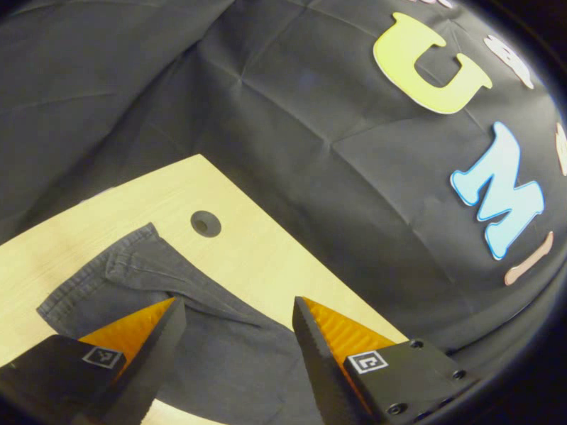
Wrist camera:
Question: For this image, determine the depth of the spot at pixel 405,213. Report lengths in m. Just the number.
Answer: 0.607

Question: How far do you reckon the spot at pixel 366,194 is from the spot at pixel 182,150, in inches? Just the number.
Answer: 29.4

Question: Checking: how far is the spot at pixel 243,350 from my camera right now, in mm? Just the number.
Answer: 286

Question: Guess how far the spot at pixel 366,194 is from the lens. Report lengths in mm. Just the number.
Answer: 633

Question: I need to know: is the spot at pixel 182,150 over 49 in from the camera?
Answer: No

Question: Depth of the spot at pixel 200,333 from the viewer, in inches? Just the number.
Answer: 10.6

